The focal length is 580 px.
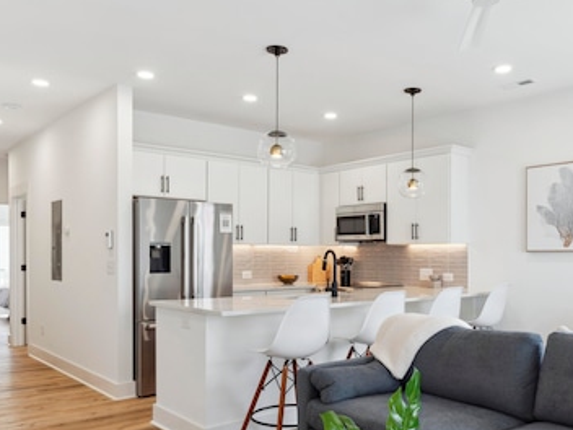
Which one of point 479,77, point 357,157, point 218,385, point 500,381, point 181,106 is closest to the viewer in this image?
point 500,381

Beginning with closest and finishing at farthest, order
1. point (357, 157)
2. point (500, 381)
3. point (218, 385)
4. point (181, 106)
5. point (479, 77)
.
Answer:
point (500, 381) < point (218, 385) < point (479, 77) < point (181, 106) < point (357, 157)

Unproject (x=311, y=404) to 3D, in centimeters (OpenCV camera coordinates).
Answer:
(14, 102, 307)

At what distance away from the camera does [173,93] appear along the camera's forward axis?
5582 mm

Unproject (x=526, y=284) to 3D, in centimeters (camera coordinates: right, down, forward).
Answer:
(226, 65, 516)

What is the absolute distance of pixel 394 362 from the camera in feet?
10.6

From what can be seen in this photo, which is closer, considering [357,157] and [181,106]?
[181,106]

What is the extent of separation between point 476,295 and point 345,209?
6.89 ft

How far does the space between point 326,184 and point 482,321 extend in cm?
300

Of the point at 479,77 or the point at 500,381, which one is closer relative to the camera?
the point at 500,381

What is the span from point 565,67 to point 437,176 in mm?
1707

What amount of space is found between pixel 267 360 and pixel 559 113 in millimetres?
3371

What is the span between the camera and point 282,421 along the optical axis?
3767 mm

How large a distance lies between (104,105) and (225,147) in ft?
5.78

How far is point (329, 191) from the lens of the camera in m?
7.23

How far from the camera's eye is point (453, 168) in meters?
5.62

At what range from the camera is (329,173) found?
286 inches

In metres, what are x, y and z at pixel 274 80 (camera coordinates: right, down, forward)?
(-0.09, -1.15, 5.03)

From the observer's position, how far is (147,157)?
19.5 feet

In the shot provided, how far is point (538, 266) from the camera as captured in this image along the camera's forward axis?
16.6 ft

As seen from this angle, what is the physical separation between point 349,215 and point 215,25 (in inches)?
136

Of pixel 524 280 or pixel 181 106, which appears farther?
pixel 181 106

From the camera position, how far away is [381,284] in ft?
22.4
